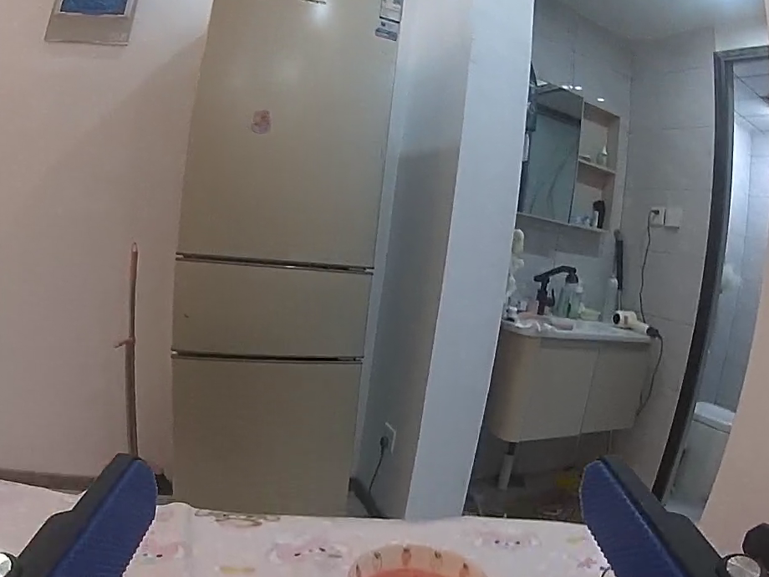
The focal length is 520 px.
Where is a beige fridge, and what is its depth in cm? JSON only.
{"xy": [285, 280], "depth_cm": 130.6}
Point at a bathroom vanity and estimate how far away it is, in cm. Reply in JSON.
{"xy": [570, 380], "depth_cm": 179.8}
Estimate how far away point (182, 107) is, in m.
1.57
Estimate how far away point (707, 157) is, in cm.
184.5
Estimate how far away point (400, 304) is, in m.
1.81
